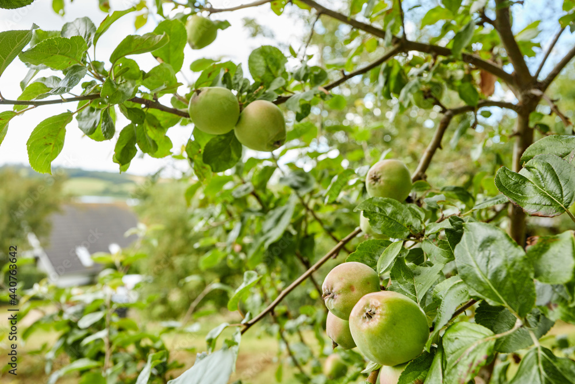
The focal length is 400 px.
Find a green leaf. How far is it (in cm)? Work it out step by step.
Pixel: (495, 267)
Endpoints: (463, 225), (530, 310)
Apparent size = √((530 − 463)² + (310 − 225)²) = 108 px
Actual size ≈ 7.8 cm
Distance from the camera = focal length × actual size ÷ apparent size = 400 × 7.8 ÷ 108 = 28.9 cm
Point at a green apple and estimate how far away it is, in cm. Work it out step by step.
Pixel: (388, 327)
Endpoints: (353, 308), (424, 346)
Apparent size = √((424 − 353)² + (346 − 308)²) = 81 px
Actual size ≈ 6.7 cm
Distance from the camera = focal length × actual size ÷ apparent size = 400 × 6.7 ÷ 81 = 33.1 cm
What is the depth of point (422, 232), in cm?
42.1
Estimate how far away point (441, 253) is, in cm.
37.8
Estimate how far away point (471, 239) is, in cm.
30.5
